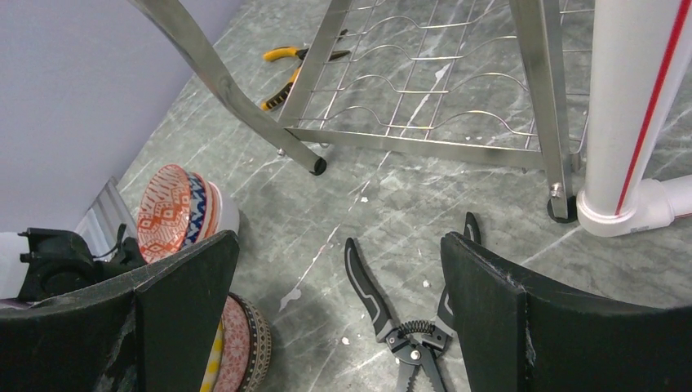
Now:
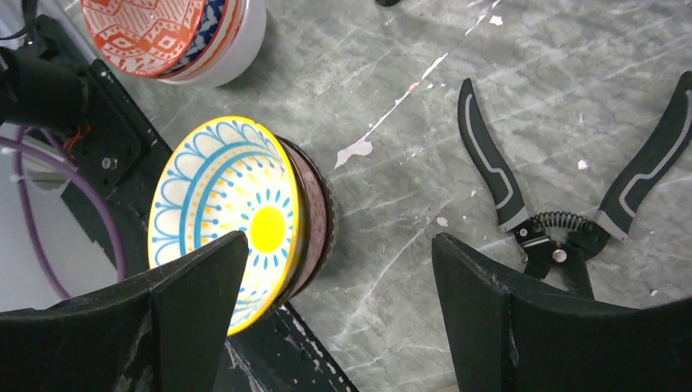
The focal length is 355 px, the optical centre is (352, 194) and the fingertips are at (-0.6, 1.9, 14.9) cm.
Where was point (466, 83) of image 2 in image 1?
[348, 240]
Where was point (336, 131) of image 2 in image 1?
[280, 284]
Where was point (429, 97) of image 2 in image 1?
[332, 253]
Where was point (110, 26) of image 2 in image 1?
[150, 240]
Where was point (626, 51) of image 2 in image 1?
[436, 205]
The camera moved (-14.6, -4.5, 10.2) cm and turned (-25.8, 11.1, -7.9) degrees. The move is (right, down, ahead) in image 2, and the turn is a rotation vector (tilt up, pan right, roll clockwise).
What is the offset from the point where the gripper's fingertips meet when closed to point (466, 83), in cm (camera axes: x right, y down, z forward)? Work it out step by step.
Same point in image 1: (348, 240)
Lens distortion: small
With the camera's turn undone = (348, 240) rotated by (25.8, -11.1, 7.9) degrees = (280, 69)
Parallax in x = 280 - 466 = -186 px
Pixels from centre = 280 - 352 = -72 px
Depth = (focal length * move right - pixels from centre * move ahead) / parallax = (355 * (-14.6) - (-72) * 10.2) / (-186) = (-5183 - (-734.4)) / (-186) = -4448.6 / (-186) = 23.9 cm
Right of the camera = (x - centre x) * depth / focal length = (466 - 352) * 23.9 / 355 = 7.7 cm
Down from the camera = (y - centre y) * depth / focal length = (83 - 194) * 23.9 / 355 = -7.5 cm
From the fingertips = (right, down, depth) - fingertips = (7.7, -7.5, 23.9) - (-0.6, 1.9, 14.9) = (8.3, -9.4, 9.0) cm
If I closed now, would that point be between the fingertips? no
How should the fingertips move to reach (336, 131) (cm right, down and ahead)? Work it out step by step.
Same point in image 1: (280, 284)
Lens distortion: small
With the camera's turn undone = (280, 284) rotated by (25.8, -11.1, 7.9) degrees = (203, 105)
Parallax in x = 203 - 336 = -133 px
Pixels from centre = 203 - 352 = -149 px
Depth = (focal length * move right - pixels from centre * move ahead) / parallax = (355 * (-14.6) - (-149) * 10.2) / (-133) = (-5183 - (-1519.8)) / (-133) = -3663.2 / (-133) = 27.5 cm
Right of the camera = (x - centre x) * depth / focal length = (336 - 352) * 27.5 / 355 = -1.2 cm
Down from the camera = (y - centre y) * depth / focal length = (131 - 194) * 27.5 / 355 = -4.9 cm
From the fingertips = (right, down, depth) - fingertips = (-1.2, -4.9, 27.5) - (-0.6, 1.9, 14.9) = (-0.6, -6.8, 12.6) cm
If I closed now, would that point be between the fingertips? no
